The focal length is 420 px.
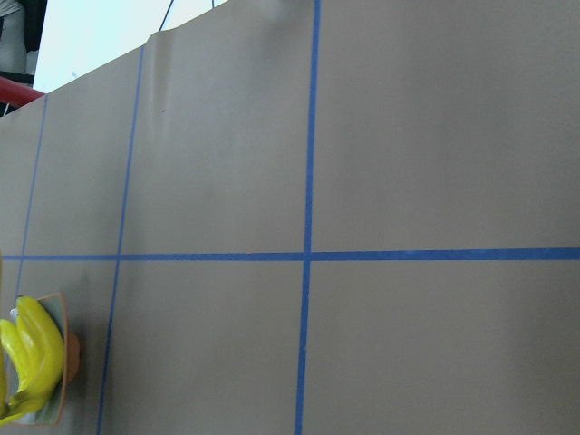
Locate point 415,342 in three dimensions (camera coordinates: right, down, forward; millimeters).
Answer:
(117, 118, 389)

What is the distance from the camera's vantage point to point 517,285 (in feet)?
1.15

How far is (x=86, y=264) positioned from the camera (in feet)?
2.38

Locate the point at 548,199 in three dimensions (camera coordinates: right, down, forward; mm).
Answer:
(215, -13, 347)

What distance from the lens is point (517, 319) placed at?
13.61 inches

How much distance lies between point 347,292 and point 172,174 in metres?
0.34

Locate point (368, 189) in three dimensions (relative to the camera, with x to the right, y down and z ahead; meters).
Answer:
(0.083, -0.028, 0.442)

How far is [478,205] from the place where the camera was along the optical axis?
37.8 cm

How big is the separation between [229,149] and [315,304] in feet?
0.81

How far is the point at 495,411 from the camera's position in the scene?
1.127 feet

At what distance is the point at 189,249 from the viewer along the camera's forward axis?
0.58 m

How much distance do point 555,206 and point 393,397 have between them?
221 mm

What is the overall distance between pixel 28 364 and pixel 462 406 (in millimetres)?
628

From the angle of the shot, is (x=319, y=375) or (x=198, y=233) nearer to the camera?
(x=319, y=375)

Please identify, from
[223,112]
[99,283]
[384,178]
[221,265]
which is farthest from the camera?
[99,283]

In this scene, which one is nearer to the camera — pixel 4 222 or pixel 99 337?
pixel 99 337

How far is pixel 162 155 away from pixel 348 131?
32.2 cm

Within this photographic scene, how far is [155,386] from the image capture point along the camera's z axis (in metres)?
0.58

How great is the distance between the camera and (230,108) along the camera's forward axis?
58.2 cm

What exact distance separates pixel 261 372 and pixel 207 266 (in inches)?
6.20

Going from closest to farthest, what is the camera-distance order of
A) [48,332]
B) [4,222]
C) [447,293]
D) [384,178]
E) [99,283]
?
[447,293] < [384,178] < [48,332] < [99,283] < [4,222]

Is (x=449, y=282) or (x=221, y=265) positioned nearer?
(x=449, y=282)

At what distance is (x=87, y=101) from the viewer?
2.676 feet
